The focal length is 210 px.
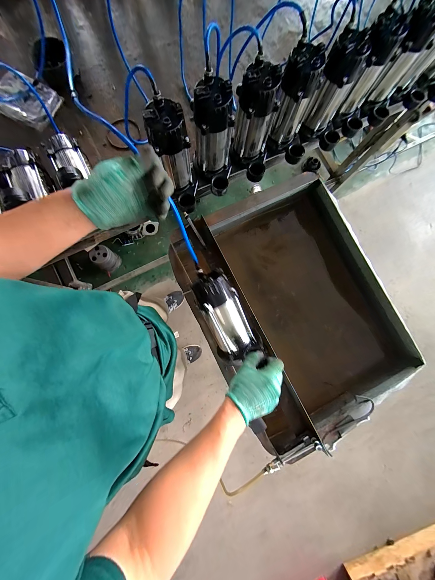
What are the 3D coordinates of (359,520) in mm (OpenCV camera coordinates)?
(848, 1375, 1241)

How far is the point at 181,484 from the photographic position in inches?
12.46

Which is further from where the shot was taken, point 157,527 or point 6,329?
point 157,527

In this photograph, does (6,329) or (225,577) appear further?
(225,577)

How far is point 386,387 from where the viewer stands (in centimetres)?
63.6

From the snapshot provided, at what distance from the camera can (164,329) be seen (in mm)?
463

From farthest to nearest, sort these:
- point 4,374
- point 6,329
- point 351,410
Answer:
1. point 351,410
2. point 6,329
3. point 4,374

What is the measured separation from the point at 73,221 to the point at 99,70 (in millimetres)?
756

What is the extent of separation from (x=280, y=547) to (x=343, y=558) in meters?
0.359

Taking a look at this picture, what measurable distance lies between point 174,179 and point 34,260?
0.415 m

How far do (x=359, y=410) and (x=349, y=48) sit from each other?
3.095 feet

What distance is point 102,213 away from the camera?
314 mm

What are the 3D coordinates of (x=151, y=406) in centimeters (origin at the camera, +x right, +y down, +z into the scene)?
(-10.4, 18.4, 33.0)

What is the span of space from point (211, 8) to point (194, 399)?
5.942 feet

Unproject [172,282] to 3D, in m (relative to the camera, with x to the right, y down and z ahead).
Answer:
(-0.311, -0.052, 1.424)

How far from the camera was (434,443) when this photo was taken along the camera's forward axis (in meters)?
1.302

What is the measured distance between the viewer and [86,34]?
727mm

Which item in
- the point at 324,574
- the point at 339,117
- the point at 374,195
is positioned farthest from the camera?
the point at 374,195

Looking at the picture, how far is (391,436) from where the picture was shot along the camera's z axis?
1302 millimetres

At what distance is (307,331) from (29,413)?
2.681 feet

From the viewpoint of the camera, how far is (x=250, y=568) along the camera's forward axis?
1.219 metres

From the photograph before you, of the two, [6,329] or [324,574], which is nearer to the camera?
[6,329]

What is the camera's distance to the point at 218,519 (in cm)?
127.9
